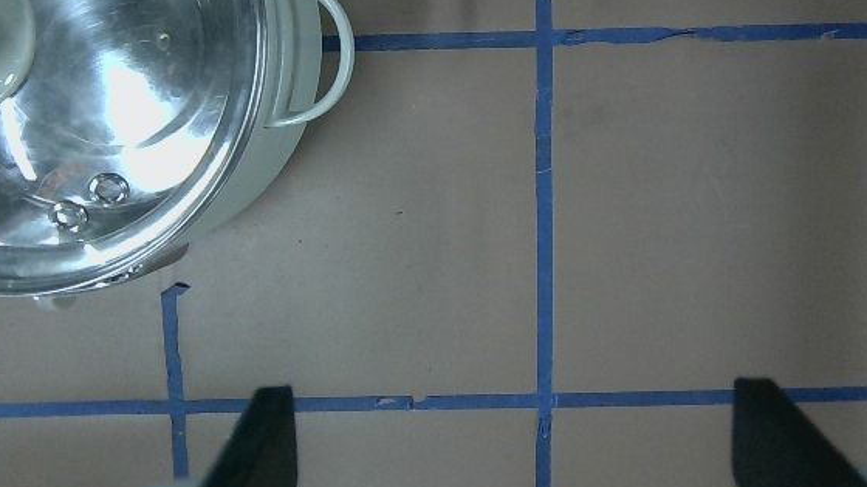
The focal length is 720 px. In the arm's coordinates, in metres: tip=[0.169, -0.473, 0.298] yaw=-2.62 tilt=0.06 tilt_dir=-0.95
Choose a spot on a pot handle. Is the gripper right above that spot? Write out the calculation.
Pot handle: pixel (347, 42)
Where the gripper would land: (478, 204)
Error right in the picture: about -0.061 m
Error up in the picture: about 0.095 m
Picture right, in the arm's axes = (cos(yaw), sin(yaw)) = (cos(-2.62), sin(-2.62)) = (-0.867, -0.498)
Picture up, in the arm's axes = (-sin(yaw), cos(yaw)) = (0.498, -0.867)
Move = error right * picture right + error up * picture up = -0.061 * (-0.867, -0.498) + 0.095 * (0.498, -0.867) = (0.100, -0.052) m
Target = tip + move = (0.169, -0.473) + (0.100, -0.052) = (0.269, -0.525) m
Length of the move = sqrt(0.100^2 + (-0.052)^2) = 0.113 m
Lined up (within 0.02 m)? 0.113 >= 0.02, so no
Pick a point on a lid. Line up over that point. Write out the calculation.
Lid: pixel (109, 0)
Where the gripper would land: (478, 204)
Error right in the picture: about -0.209 m
Error up in the picture: about 0.130 m
Picture right, in the arm's axes = (cos(yaw), sin(yaw)) = (cos(-2.62), sin(-2.62)) = (-0.867, -0.498)
Picture up, in the arm's axes = (-sin(yaw), cos(yaw)) = (0.498, -0.867)
Move = error right * picture right + error up * picture up = -0.209 * (-0.867, -0.498) + 0.130 * (0.498, -0.867) = (0.246, -0.009) m
Target = tip + move = (0.169, -0.473) + (0.246, -0.009) = (0.415, -0.482) m
Length of the move = sqrt(0.246^2 + (-0.009)^2) = 0.246 m
Lined up to begin with (within 0.02 m)? 0.246 >= 0.02, so no
